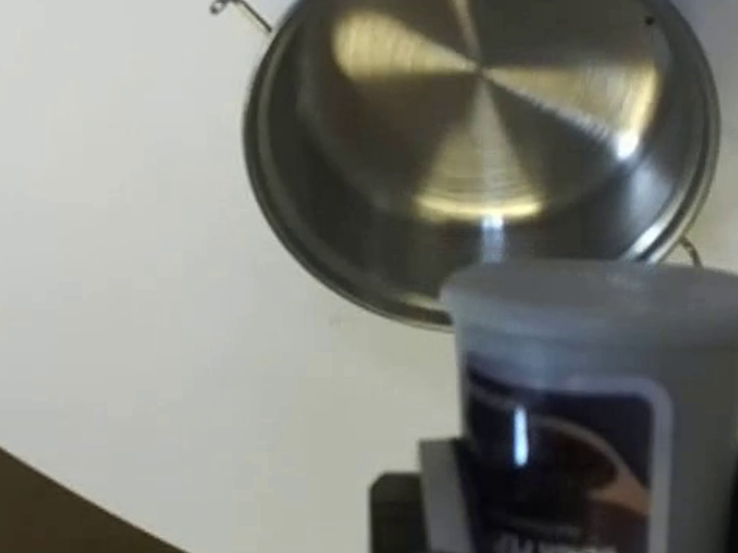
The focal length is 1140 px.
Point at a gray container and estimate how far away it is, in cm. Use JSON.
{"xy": [600, 499], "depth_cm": 15.0}
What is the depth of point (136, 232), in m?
0.31
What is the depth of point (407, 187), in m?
0.27
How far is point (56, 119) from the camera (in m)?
0.29
